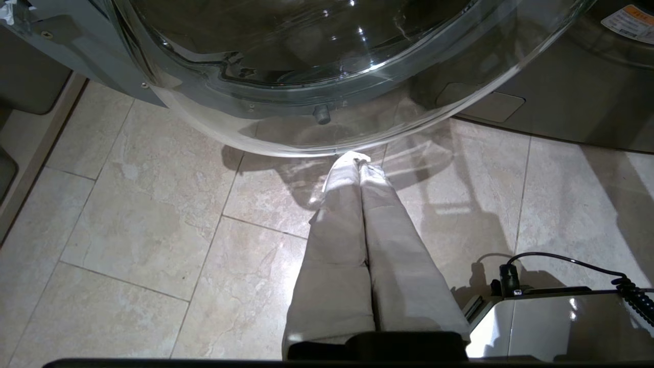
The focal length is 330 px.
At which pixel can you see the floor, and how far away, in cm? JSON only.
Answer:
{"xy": [143, 204], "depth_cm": 78.1}

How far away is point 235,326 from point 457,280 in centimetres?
47.9

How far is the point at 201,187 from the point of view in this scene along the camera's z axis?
78.8cm

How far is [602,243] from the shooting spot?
721 mm

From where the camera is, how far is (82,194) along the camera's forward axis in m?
0.793

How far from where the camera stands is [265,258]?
738 mm

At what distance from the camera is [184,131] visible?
83.2 cm

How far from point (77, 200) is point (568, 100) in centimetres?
108.6

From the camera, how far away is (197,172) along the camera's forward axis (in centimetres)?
79.9

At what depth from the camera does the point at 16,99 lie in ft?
2.386

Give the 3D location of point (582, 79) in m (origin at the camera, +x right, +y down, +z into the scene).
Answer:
(0.445, -0.190, 0.581)

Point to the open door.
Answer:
(317, 76)

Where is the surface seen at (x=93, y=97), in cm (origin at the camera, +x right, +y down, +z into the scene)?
(-61.1, -23.6, 86.5)

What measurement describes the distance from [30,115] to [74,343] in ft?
1.775

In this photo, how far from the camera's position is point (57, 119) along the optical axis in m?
0.813

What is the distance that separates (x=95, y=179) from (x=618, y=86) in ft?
3.602
